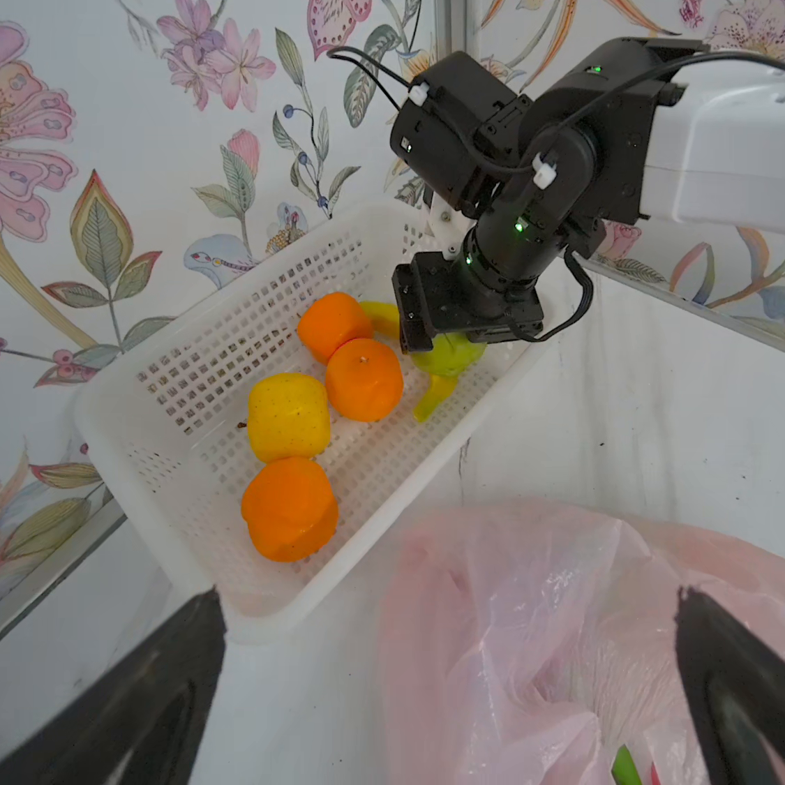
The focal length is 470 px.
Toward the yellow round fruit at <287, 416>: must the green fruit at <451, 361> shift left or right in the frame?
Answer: left
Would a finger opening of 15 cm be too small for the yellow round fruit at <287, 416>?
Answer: no
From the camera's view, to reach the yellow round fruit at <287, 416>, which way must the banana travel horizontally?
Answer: left
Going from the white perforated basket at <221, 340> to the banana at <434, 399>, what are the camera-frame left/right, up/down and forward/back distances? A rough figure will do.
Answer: 20 cm right, then 5 cm down, then 1 cm forward
